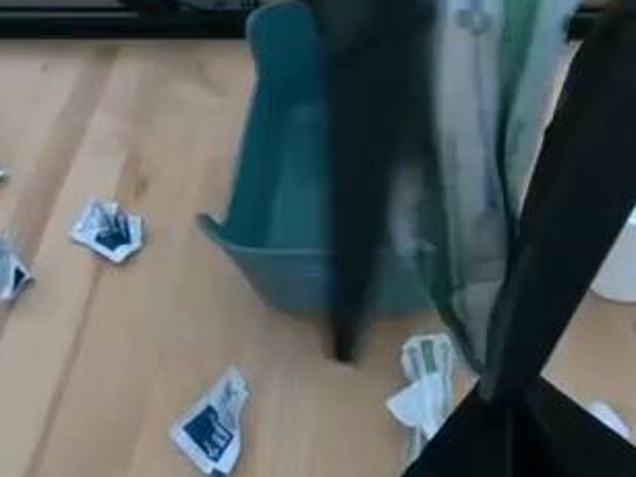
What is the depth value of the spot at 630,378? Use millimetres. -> The spot at 630,378 sits about 340 millimetres away.
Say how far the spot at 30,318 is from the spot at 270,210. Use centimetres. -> Close to 15.4 centimetres.
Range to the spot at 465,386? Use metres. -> Close to 0.351 metres.
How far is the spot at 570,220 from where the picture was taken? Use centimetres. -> Approximately 8.5 centimetres.
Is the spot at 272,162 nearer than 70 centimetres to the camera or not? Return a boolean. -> True
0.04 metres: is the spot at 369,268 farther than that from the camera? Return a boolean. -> True
